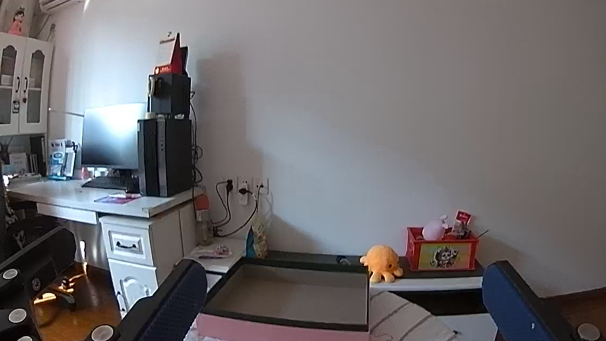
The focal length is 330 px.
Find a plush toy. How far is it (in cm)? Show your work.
Pixel: (382, 261)
Opposite edges: (373, 246), (391, 282)
Size in pixels = √((391 - 373)² + (282 - 246)²) = 40 px
Physical size ≈ 18.0 cm
Distance from the camera = focal length × physical size / size in pixels = 330 × 18.0 / 40 = 148.5 cm
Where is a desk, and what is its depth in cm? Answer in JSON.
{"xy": [91, 203], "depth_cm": 118.4}
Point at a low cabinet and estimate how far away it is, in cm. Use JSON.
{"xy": [434, 282], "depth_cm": 134.7}
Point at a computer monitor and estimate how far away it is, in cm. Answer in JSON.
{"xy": [113, 135], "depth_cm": 152.7}
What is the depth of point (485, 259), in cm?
166.7
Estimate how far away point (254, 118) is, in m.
1.65
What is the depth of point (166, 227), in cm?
129.0
